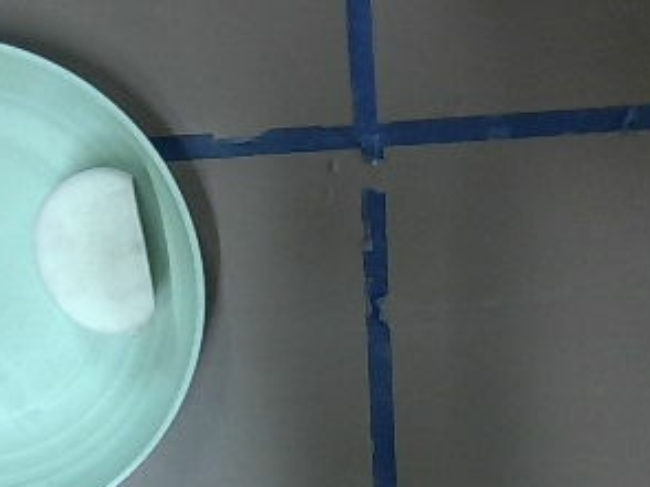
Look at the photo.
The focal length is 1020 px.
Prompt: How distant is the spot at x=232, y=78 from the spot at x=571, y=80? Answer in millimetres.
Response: approximately 137 mm

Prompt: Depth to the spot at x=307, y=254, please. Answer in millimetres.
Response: approximately 429 mm

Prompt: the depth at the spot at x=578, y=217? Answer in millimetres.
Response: approximately 438 mm

